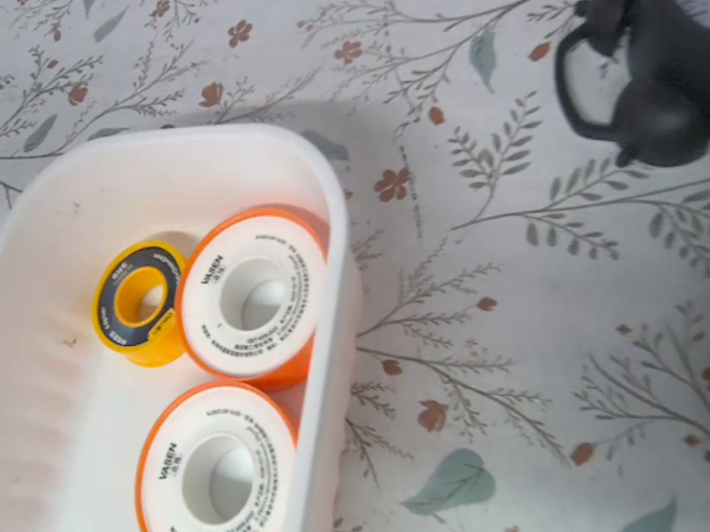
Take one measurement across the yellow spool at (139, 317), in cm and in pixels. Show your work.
Physical size ~ 5.7 cm
Opposite edges: (139, 243), (139, 365)
Size in pixels = 365 - 243 = 122 px
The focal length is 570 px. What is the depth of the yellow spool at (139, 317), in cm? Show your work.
Depth = focal length * physical size / size in pixels = 570 * 5.7 / 122 = 26.6 cm
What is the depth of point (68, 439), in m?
0.278
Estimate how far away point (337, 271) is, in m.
0.191
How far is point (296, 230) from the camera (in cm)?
24.4
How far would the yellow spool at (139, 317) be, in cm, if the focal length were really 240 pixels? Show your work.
Depth = focal length * physical size / size in pixels = 240 * 5.7 / 122 = 11.2 cm
